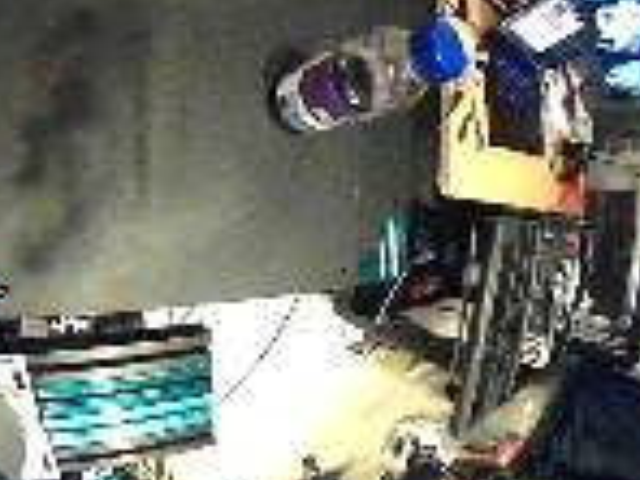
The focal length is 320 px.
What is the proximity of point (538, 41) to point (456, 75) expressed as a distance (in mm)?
687

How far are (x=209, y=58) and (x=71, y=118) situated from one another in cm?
14.8

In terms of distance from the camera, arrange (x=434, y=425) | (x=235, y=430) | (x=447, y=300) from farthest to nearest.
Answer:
(x=434, y=425) > (x=447, y=300) > (x=235, y=430)

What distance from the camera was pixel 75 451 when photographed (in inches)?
13.13

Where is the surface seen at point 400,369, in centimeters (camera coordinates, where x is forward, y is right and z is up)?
(127.6, 32.6, -51.4)

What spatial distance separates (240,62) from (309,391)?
149.2 centimetres

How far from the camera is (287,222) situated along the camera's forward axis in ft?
1.198

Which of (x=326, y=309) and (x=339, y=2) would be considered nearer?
(x=339, y=2)

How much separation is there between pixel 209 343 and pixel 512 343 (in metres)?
0.663

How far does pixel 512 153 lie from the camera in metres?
0.712

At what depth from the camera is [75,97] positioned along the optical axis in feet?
0.743

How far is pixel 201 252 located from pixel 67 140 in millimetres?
164

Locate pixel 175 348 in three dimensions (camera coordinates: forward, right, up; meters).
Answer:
(0.402, -0.188, -0.146)

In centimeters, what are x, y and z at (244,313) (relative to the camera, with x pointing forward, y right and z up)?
(126.1, -29.0, -29.0)

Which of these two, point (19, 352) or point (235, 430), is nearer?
point (19, 352)

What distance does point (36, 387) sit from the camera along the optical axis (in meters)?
0.296

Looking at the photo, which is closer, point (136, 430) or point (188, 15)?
point (188, 15)

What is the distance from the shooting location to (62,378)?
316mm

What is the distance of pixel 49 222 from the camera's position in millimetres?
226

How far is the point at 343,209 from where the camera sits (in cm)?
41.0

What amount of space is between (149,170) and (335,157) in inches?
8.42

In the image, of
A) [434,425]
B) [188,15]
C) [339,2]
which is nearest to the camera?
[188,15]

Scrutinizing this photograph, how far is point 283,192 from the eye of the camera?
358 millimetres
